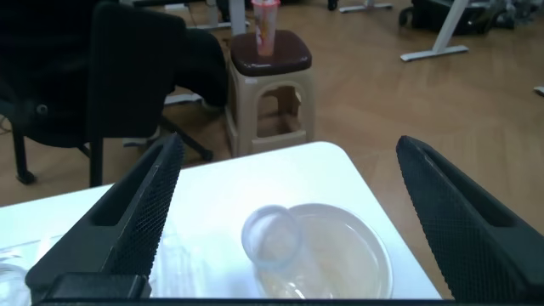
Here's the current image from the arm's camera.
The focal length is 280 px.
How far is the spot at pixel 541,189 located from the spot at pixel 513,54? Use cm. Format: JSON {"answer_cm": 133.1}
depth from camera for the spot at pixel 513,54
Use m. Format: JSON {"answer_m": 1.990}
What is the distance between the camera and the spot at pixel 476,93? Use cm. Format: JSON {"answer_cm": 166.0}
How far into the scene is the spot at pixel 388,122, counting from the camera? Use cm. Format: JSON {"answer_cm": 147.1}
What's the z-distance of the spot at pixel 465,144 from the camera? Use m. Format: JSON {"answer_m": 1.369}
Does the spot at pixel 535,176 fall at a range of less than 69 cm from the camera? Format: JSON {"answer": false}
